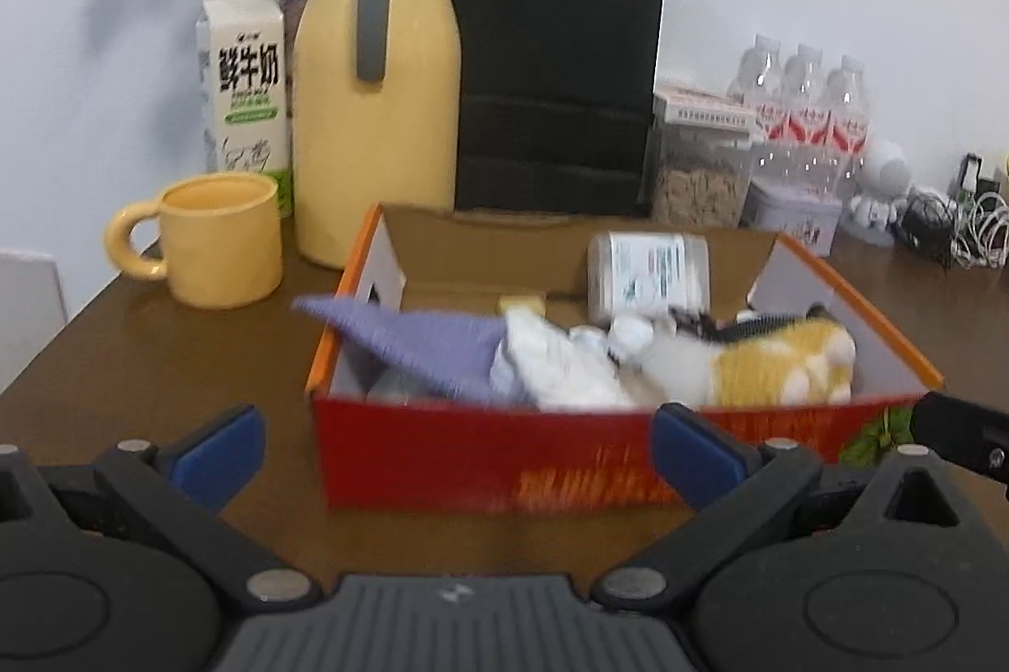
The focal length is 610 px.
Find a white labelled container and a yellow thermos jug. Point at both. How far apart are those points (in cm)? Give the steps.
White labelled container: at (648, 276), depth ≈ 41.1 cm
Yellow thermos jug: at (380, 74), depth ≈ 41.5 cm
Gap across the image ≈ 23.7 cm
Depth gap = 41.5 − 41.1 = 0.4 cm
Total distance = √(gap across the image² + depth gap²) = √(23.7² + 0.4²) = 23.7 cm
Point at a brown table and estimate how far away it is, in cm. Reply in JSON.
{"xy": [136, 366], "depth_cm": 35.3}
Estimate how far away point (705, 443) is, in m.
0.111
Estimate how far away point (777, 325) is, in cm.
31.2
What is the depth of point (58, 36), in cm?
66.5
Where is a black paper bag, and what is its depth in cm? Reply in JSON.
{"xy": [556, 58], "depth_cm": 56.2}
